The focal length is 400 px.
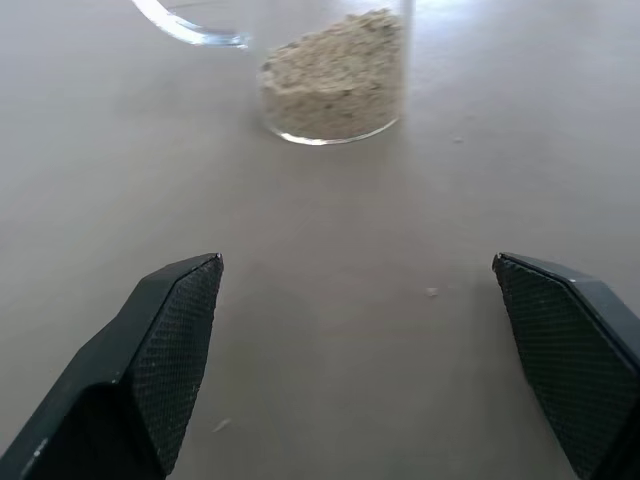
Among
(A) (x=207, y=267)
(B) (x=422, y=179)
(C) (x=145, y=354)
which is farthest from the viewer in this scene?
(B) (x=422, y=179)

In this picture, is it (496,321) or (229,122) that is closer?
(496,321)

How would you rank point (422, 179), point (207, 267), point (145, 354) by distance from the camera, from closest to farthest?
point (145, 354) < point (207, 267) < point (422, 179)

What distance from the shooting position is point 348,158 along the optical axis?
5.69 inches

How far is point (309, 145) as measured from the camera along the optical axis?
152mm

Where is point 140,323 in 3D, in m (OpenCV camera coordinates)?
(-0.030, 0.014, 0.064)

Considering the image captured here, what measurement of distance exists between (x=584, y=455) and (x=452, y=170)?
8.9 cm

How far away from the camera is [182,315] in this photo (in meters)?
0.075

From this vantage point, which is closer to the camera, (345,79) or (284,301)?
(284,301)

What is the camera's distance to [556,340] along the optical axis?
74 mm

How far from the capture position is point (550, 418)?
0.254ft

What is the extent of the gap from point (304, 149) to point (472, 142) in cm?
6.1

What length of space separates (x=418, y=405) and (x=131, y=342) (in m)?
0.056

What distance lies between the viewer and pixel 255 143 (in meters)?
0.156

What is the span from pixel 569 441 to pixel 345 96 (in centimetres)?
12.0

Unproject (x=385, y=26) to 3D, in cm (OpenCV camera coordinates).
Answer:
(2.5, -8.5, 15.7)

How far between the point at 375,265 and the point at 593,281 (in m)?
0.051

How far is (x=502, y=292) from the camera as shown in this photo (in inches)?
3.96

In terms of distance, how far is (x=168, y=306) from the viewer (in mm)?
70

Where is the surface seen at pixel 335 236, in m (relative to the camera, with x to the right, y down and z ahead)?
(0.004, -0.001, 0.117)

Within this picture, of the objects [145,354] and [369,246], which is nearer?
[145,354]

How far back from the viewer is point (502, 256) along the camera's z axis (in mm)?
100

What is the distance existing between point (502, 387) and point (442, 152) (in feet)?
0.274
